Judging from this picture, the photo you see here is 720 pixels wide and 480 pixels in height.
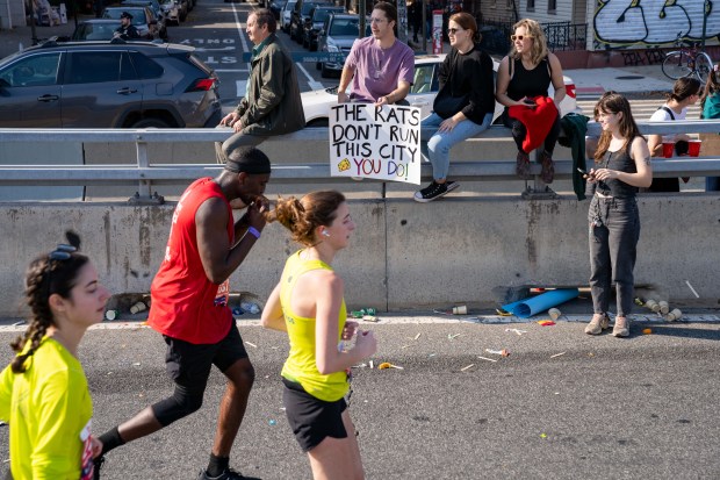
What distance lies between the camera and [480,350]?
691 centimetres

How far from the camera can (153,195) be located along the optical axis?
779 centimetres

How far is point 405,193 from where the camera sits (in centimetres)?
907

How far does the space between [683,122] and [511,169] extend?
1363 mm

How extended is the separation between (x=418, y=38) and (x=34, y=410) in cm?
3700

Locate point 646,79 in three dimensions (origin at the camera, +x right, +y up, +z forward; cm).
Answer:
(753, 422, 2595)

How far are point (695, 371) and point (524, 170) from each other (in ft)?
6.90

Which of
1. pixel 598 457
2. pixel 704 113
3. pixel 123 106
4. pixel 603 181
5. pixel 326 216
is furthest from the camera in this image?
pixel 123 106

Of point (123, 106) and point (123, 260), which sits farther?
point (123, 106)

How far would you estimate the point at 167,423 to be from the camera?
4.85m

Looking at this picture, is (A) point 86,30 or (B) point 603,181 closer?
(B) point 603,181

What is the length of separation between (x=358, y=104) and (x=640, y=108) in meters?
15.5

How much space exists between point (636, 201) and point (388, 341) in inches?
92.6

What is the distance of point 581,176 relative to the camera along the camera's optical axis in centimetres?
754

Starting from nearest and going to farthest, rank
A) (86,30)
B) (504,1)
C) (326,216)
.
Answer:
(326,216) → (86,30) → (504,1)

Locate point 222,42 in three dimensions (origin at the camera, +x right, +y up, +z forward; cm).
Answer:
(-567, 813, 4062)

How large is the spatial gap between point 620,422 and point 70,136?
181 inches

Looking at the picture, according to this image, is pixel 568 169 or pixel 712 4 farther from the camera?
pixel 712 4

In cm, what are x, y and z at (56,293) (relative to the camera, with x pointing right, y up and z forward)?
(-101, -18, 329)

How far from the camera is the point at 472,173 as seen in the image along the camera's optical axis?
781 centimetres

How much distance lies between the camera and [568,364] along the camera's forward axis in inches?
262

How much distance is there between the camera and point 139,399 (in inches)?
241

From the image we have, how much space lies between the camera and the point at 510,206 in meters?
7.82
